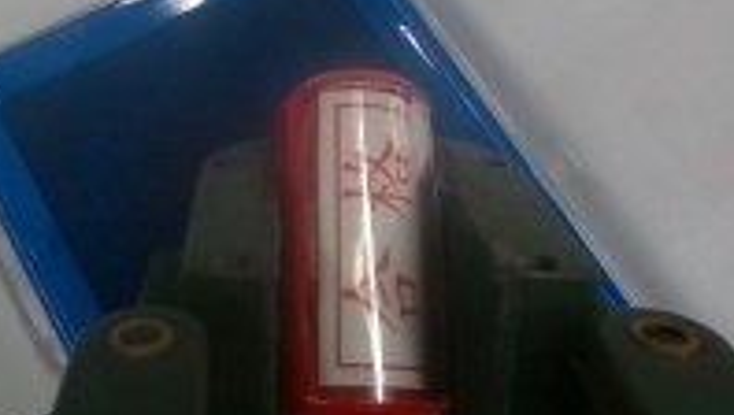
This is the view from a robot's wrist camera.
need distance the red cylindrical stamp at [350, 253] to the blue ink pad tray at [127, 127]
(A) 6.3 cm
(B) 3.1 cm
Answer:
A
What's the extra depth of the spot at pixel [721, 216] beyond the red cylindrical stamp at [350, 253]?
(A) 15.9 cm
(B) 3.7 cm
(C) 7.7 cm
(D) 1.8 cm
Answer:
C
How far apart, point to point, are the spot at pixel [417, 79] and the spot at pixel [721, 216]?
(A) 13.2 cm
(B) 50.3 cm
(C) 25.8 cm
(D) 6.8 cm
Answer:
D
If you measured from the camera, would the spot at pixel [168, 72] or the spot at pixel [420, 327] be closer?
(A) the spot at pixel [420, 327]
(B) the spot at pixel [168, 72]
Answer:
A
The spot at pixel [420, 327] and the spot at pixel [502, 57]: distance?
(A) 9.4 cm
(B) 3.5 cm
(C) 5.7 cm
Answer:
A
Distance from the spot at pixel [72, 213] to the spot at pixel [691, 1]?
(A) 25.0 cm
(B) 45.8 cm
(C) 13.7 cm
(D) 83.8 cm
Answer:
C
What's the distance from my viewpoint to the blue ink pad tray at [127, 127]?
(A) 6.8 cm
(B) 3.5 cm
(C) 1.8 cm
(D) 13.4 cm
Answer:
D
